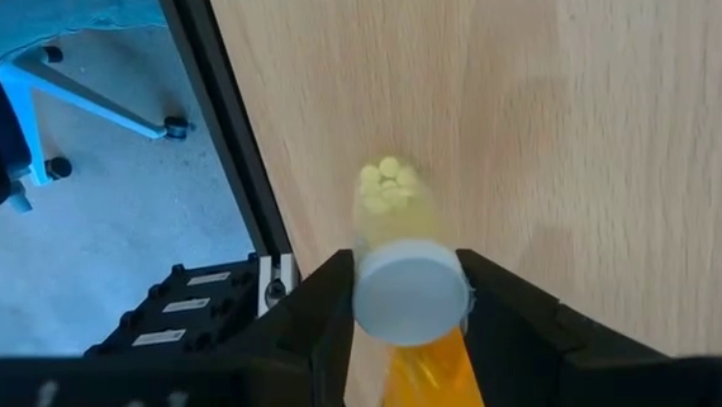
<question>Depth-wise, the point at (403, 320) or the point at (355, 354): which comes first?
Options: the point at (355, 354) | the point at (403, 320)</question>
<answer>the point at (403, 320)</answer>
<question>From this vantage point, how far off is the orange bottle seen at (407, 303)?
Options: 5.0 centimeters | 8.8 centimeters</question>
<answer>8.8 centimeters</answer>
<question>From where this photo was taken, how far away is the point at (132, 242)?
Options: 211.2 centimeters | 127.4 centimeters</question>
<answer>127.4 centimeters</answer>
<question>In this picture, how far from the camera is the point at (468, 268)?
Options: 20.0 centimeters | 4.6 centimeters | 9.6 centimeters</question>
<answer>9.6 centimeters</answer>
